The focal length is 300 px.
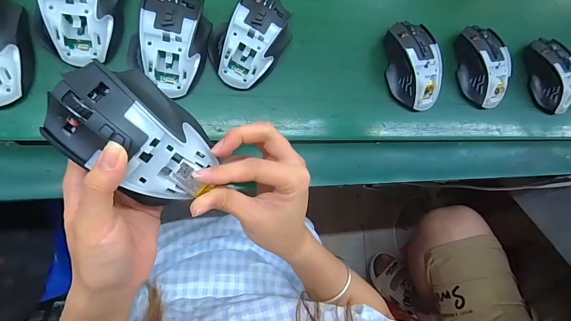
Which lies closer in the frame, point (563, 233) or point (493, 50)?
point (493, 50)

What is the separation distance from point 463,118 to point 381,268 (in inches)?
30.11

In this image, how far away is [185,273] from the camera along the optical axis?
38.5 cm

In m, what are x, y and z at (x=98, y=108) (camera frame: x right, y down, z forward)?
(-0.115, -0.032, 0.186)

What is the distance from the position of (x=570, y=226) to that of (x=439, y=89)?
401 millimetres

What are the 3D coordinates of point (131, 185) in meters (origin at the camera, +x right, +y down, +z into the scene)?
(-0.100, 0.016, 0.195)

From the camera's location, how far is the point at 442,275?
642 millimetres

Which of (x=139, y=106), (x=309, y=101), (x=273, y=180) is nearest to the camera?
(x=139, y=106)

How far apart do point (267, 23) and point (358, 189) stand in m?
0.985

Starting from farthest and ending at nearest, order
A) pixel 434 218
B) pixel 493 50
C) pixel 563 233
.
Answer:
pixel 434 218 → pixel 563 233 → pixel 493 50

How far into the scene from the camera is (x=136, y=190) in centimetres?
19.7

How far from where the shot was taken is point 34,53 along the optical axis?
0.964 feet

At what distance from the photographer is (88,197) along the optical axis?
0.583 feet

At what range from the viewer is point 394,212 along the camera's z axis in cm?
121.3

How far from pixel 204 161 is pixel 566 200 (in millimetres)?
660

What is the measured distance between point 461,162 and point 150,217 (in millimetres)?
382

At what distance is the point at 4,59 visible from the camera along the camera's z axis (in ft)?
0.866

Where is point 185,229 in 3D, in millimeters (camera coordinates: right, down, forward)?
(-152, 104, 455)

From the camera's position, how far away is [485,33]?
425 millimetres

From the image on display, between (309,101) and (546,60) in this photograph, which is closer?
(309,101)

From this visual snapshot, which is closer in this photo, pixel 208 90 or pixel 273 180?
pixel 273 180

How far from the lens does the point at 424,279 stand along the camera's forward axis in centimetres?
71.4

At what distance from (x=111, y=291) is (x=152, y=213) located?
6.4 cm
